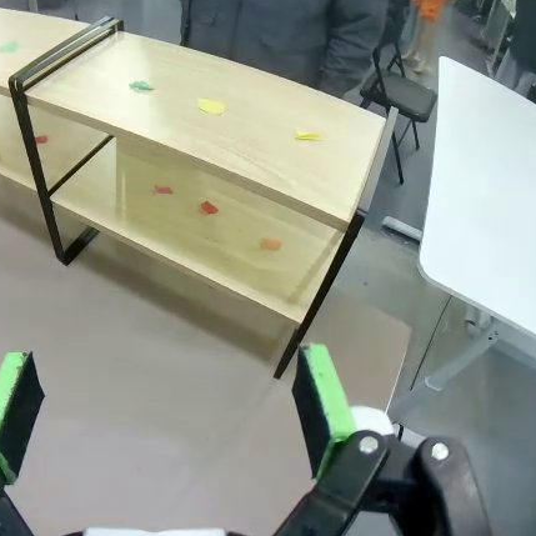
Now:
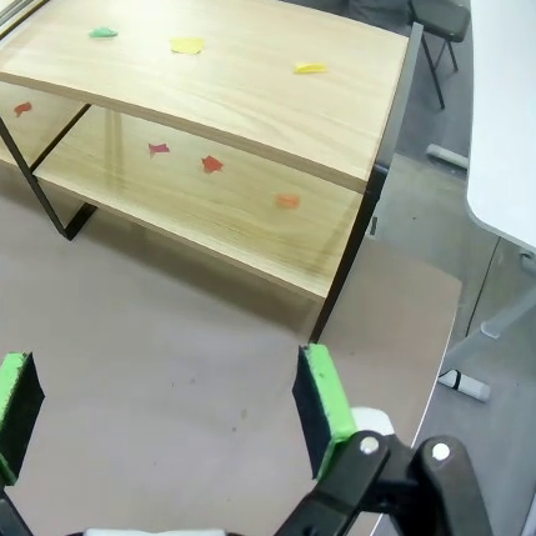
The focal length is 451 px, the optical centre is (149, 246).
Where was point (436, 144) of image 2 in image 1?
[392, 216]
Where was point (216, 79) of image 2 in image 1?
[236, 136]
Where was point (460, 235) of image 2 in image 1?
[408, 301]
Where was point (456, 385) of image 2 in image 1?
[399, 437]
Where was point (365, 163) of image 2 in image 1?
[348, 209]
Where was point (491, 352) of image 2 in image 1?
[434, 409]
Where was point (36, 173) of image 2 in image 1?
[53, 197]
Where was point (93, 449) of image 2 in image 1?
[80, 453]
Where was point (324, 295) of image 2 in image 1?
[299, 321]
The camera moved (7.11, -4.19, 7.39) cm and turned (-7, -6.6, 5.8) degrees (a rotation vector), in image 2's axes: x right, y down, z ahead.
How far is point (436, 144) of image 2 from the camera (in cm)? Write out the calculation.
In image 1: (392, 216)
Lens distortion: too large to triangulate
Depth by eye ≈ 166.2 cm
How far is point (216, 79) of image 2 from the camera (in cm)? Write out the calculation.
In image 1: (236, 136)
Lens distortion: too large to triangulate
Depth by eye ≈ 34.6 cm
